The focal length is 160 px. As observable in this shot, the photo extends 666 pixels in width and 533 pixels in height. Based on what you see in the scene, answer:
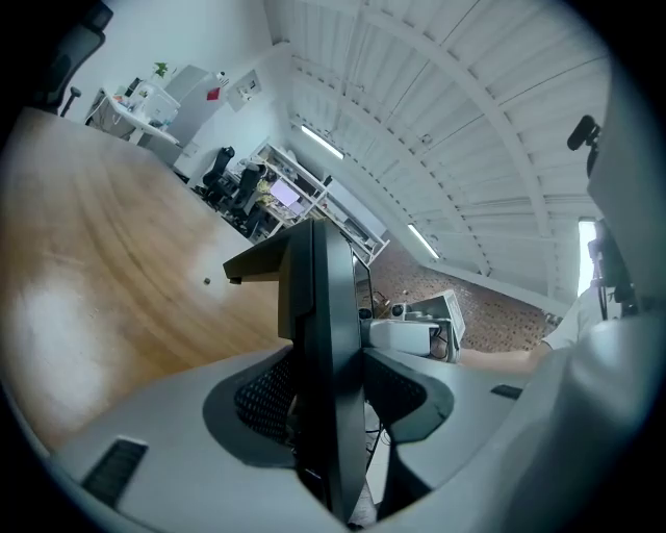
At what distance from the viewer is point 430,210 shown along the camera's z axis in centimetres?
280.0

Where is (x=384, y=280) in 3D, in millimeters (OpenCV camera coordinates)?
(1943, 631, 5501)

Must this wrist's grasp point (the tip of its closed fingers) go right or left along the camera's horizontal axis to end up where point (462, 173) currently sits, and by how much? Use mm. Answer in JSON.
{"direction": "right", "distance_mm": 1736}

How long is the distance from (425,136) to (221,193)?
326.0 centimetres

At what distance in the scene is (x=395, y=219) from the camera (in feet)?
12.858

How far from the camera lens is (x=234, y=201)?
6.259 ft

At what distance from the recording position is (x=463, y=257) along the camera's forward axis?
3.014m

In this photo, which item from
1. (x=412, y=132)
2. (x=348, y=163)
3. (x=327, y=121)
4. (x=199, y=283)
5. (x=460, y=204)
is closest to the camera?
(x=199, y=283)

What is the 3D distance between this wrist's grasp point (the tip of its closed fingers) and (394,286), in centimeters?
513.2

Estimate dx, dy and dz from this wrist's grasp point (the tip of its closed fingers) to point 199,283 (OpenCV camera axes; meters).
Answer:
(-0.209, -0.022, 0.087)

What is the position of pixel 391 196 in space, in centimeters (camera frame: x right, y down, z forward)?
(145.7, -161.0, 345.4)

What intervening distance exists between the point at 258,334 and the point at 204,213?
1.332 ft

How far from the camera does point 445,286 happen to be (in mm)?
3177

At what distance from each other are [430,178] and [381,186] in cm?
147.2

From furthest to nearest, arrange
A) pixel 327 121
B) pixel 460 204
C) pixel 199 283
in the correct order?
pixel 327 121 > pixel 460 204 > pixel 199 283

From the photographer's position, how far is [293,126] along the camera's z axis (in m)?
3.187

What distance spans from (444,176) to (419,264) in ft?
10.460

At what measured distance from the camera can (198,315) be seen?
156mm

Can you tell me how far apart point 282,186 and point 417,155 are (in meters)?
2.438

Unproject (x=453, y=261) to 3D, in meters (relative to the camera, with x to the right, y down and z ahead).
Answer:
(3.165, -0.036, 3.463)

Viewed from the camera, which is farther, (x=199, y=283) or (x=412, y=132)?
(x=412, y=132)

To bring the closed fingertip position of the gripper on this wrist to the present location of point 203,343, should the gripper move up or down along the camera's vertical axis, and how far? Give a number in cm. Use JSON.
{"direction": "down", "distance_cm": 3.6}

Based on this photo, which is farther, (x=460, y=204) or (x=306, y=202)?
(x=306, y=202)

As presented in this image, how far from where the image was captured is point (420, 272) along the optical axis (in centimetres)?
427.0

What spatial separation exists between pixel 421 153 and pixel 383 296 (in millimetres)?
4037

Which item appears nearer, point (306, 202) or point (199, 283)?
point (199, 283)

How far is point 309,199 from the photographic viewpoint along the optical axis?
124.98 inches
